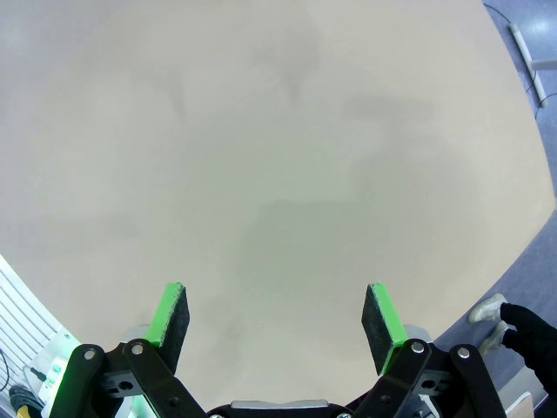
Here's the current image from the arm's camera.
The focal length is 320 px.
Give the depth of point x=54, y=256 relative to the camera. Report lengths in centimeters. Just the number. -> 25
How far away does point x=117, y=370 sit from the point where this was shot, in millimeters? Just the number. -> 80
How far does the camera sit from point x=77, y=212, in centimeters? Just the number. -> 24
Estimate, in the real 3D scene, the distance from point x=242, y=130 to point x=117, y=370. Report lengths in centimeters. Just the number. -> 21
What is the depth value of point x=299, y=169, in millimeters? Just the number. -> 270
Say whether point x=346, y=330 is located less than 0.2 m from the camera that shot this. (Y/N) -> N
